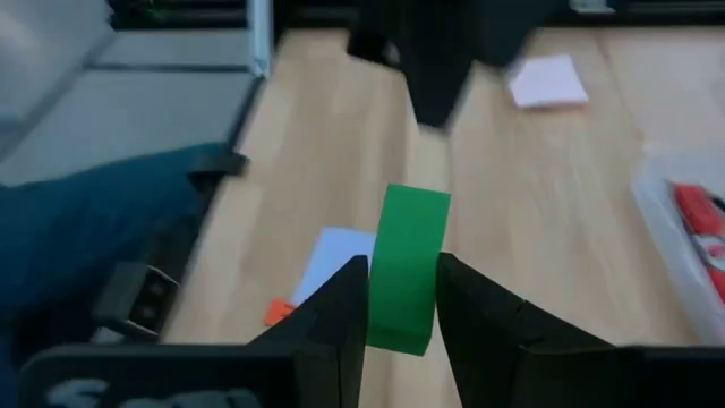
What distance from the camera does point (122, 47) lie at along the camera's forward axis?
77.80 inches

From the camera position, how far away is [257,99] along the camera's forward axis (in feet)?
1.462

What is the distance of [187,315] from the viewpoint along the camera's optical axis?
0.971ft

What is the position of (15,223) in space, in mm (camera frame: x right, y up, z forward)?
(-542, -30, 565)

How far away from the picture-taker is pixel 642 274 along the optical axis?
0.950 ft

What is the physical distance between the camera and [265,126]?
417 millimetres

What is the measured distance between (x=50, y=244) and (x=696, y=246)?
79.1 centimetres

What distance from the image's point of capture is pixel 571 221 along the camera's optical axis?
321 millimetres

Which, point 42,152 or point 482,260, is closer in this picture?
point 482,260

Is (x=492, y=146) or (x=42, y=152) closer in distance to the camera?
(x=492, y=146)

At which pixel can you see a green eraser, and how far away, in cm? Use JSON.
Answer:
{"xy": [404, 266], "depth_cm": 11.5}

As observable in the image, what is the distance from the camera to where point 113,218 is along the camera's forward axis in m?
0.584

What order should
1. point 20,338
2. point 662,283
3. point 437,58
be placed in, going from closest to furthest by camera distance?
point 437,58, point 662,283, point 20,338

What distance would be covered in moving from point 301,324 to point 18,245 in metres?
0.706

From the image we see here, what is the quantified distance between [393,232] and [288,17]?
19.52 inches

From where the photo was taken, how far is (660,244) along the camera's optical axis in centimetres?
29.0

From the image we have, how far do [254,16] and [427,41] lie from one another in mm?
383

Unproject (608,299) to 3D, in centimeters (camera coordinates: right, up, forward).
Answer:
(18.8, -7.3, 28.0)
